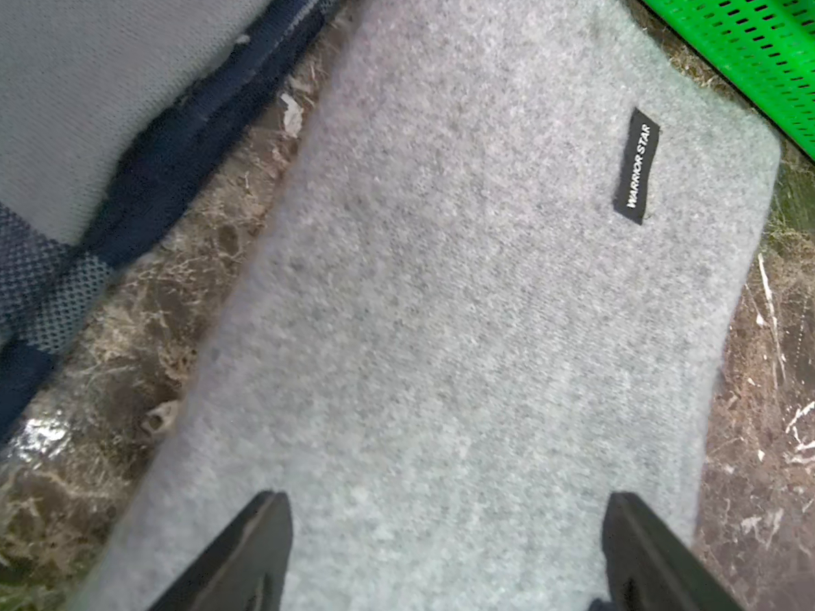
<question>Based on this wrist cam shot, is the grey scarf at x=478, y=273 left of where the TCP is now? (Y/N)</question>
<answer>N</answer>
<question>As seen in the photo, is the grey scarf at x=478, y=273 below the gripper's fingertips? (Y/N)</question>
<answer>N.</answer>
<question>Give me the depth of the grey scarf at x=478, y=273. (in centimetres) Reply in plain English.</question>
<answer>From where the picture was taken, the grey scarf at x=478, y=273 is about 17.9 cm away.</answer>
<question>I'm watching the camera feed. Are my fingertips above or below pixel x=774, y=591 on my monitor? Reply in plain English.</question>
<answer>In the photo, the fingertips are above pixel x=774, y=591.</answer>
